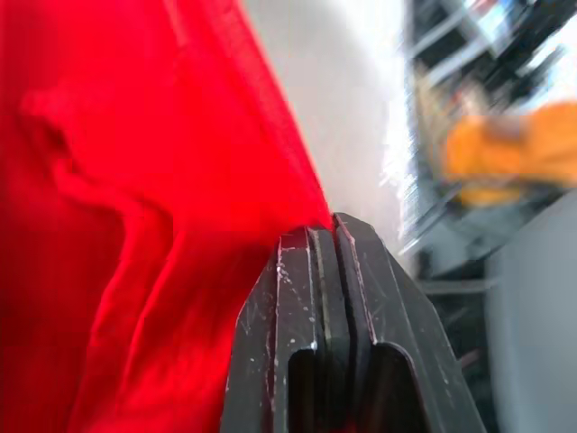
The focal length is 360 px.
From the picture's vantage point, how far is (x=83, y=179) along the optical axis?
3.64 inches

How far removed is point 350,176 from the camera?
154 millimetres

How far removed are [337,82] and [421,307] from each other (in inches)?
6.18

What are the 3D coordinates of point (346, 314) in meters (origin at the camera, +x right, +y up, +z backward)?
(0.010, -0.017, -0.062)

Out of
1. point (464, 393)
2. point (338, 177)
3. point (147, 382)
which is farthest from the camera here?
point (338, 177)

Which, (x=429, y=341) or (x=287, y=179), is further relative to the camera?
(x=287, y=179)

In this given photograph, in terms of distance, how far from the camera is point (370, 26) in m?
0.268

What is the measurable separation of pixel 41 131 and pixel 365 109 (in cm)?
15.7

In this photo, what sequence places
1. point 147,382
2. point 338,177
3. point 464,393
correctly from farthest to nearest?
point 338,177 → point 147,382 → point 464,393

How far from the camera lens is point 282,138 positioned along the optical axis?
9.1cm

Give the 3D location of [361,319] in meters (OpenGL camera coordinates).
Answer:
(0.012, -0.017, -0.058)

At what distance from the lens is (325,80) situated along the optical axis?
181 mm

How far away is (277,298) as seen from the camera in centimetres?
6.1

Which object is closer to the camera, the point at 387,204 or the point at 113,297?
the point at 113,297

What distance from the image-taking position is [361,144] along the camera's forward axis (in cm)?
17.8

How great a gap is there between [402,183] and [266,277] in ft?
0.471

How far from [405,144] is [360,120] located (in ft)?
0.143

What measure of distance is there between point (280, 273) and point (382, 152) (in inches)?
5.66

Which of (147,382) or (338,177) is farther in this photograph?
(338,177)

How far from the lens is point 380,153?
0.620ft

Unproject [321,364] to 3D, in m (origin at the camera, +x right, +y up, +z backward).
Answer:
(0.005, -0.024, -0.057)

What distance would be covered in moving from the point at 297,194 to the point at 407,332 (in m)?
0.041

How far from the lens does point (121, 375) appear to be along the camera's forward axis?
0.081 m
